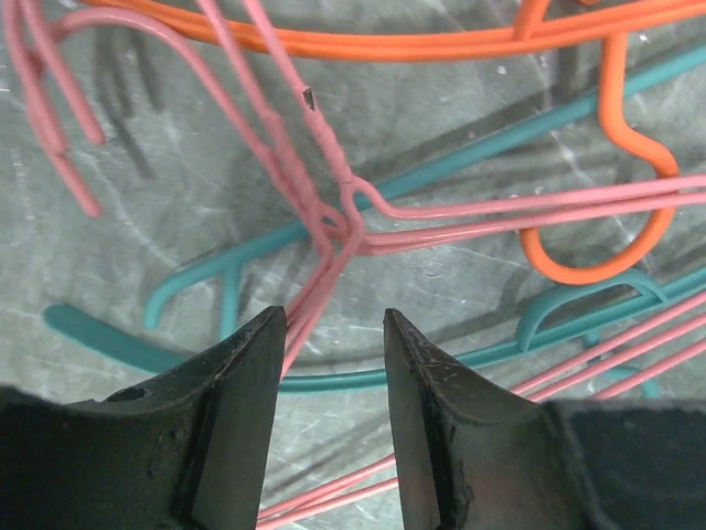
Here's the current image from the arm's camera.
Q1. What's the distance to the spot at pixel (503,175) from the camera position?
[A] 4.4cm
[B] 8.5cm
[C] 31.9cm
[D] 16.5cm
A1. [D]

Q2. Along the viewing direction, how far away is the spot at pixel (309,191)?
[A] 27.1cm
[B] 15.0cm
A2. [B]

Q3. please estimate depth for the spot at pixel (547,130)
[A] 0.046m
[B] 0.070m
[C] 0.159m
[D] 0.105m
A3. [C]

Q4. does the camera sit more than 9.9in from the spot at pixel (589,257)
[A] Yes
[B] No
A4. [B]

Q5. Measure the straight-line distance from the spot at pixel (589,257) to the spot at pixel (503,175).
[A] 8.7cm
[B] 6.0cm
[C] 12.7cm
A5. [B]

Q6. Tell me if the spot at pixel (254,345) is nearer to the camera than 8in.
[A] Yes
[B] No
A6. [A]

